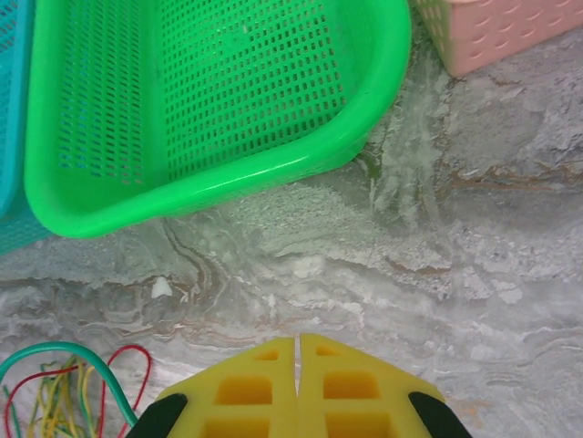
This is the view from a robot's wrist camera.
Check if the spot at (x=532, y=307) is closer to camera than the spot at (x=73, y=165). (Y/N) Y
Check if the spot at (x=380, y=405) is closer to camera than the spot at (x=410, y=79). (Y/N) Y
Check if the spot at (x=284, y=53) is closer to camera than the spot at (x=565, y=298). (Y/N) N
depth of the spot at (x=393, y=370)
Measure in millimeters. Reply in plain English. Roughly 72 mm.
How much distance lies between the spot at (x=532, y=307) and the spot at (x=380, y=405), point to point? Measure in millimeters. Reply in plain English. Looks like 184 mm.
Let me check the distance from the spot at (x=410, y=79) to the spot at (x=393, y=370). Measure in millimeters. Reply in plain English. That's roughly 238 mm.
